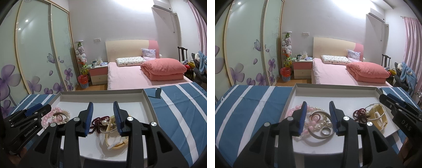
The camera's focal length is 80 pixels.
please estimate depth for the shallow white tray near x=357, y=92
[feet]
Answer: 0.9
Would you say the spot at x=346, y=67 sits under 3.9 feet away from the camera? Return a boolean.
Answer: False
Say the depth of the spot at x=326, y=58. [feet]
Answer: 5.4
